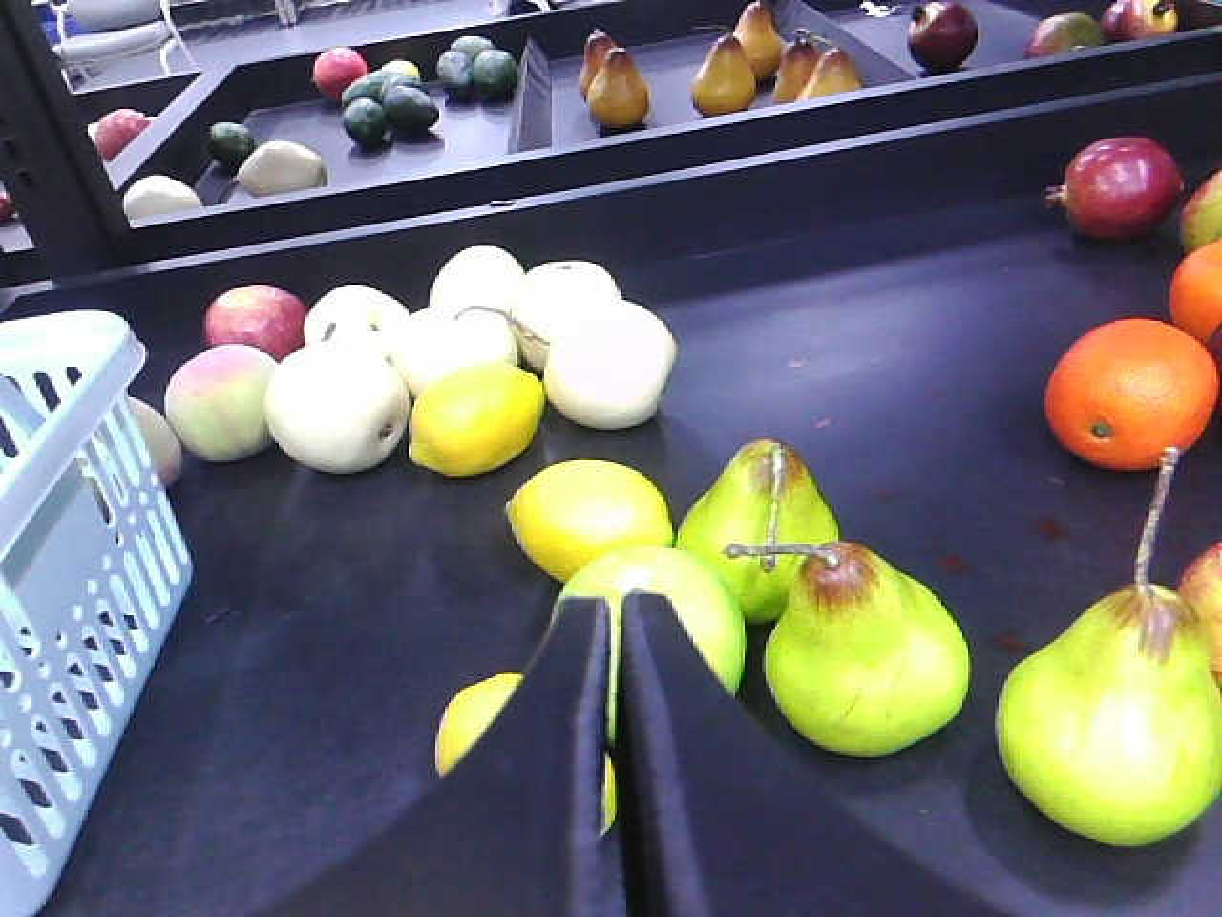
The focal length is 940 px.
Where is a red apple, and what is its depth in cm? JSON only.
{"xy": [944, 33], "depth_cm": 111.5}
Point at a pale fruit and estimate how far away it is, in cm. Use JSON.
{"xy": [583, 507], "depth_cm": 45.9}
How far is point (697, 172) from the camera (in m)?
0.79
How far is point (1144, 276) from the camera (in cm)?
68.1
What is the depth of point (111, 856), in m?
0.40
